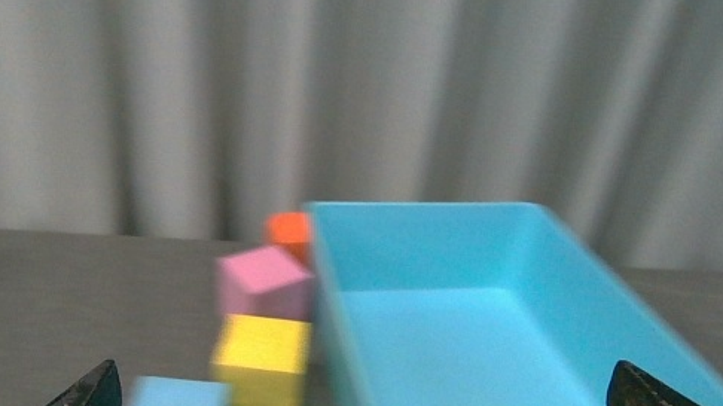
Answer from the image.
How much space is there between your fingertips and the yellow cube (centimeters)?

32.8

